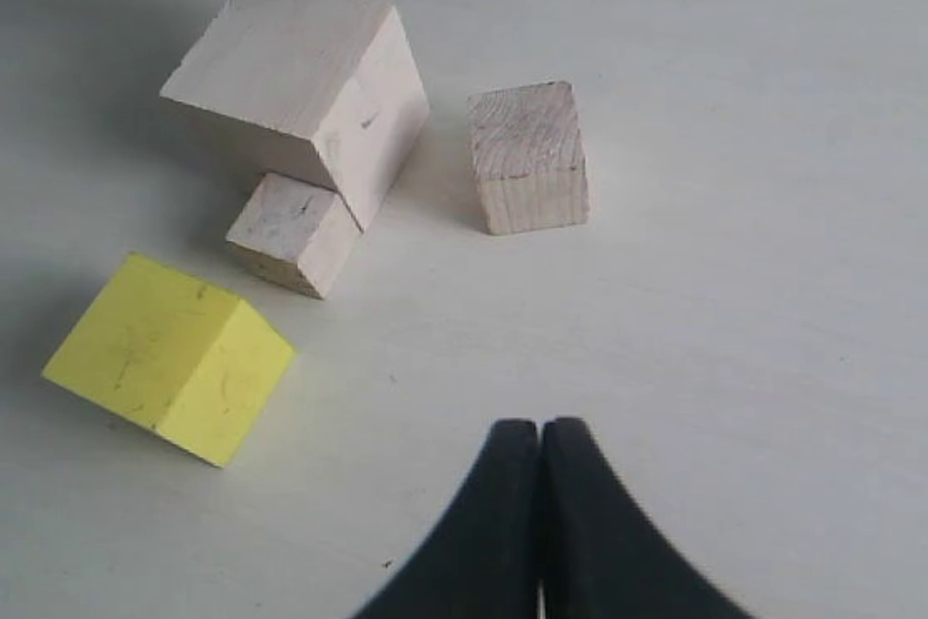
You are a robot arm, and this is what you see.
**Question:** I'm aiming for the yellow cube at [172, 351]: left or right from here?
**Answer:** Going by the photo, left.

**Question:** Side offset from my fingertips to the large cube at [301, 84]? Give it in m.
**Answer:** From here, 0.097 m to the left.

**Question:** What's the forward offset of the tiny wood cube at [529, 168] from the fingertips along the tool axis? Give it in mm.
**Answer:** About 250 mm along the axis.

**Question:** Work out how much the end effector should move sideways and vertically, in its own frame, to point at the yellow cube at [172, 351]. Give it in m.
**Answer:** It's 0.140 m to the left and 0.077 m down.

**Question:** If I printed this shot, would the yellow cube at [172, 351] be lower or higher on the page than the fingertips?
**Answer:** In the shot, the yellow cube at [172, 351] appears higher than the fingertips.

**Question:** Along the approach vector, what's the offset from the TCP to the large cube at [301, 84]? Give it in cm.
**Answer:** Approximately 26.0 cm.

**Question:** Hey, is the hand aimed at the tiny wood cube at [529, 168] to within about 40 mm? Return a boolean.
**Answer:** True

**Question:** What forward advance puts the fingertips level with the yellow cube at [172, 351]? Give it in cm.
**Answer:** Close to 19.3 cm.

